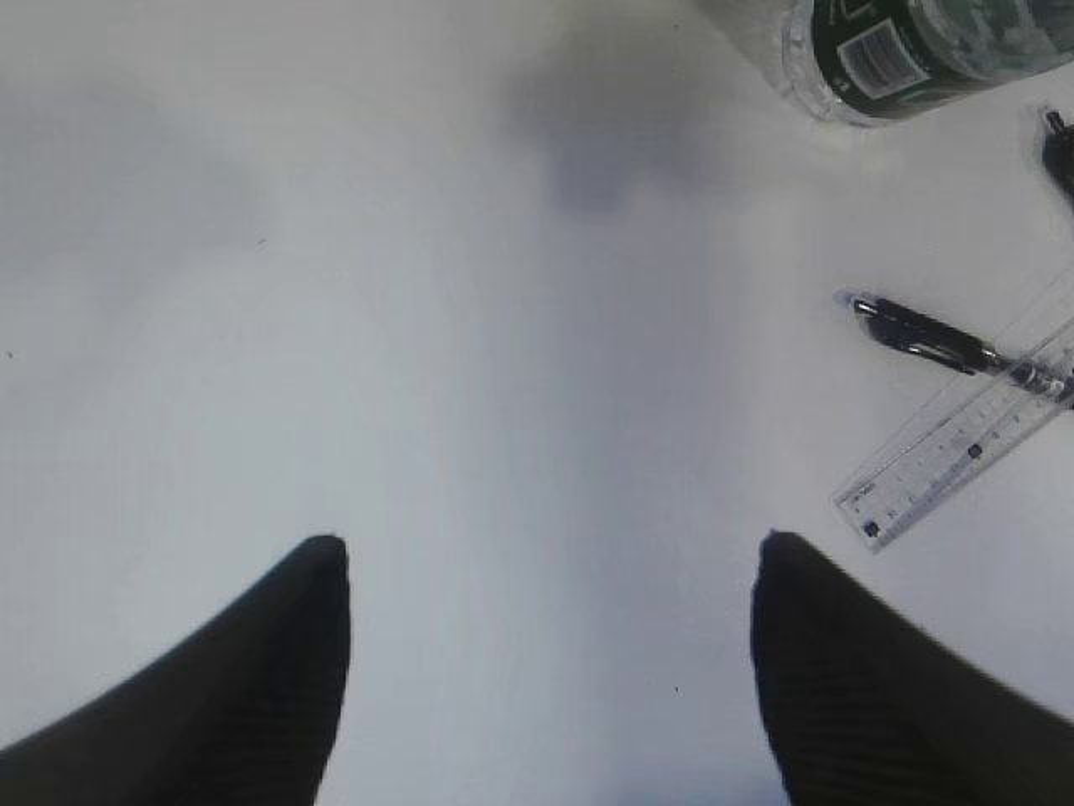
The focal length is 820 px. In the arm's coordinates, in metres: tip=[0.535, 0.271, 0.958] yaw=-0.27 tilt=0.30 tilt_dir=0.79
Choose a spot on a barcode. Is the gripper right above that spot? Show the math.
Barcode: pixel (878, 62)
Where the gripper would land: (469, 409)
Error right in the image ≈ 0.118 m
Error up in the image ≈ 0.113 m
Image right, in the arm's axes = (cos(yaw), sin(yaw)) = (cos(-0.27), sin(-0.27)) = (0.964, -0.267)
Image up, in the arm's axes = (-sin(yaw), cos(yaw)) = (0.267, 0.964)
Move = error right · image right + error up · image up = 0.118 · (0.964, -0.267) + 0.113 · (0.267, 0.964) = (0.144, 0.077) m
Target = tip + move = (0.535, 0.271) + (0.144, 0.077) = (0.679, 0.348) m
Length of the move = √(0.144² + 0.077²) = 0.163 m
Lined up (within 0.02 m)? 0.163 ≥ 0.02, so no
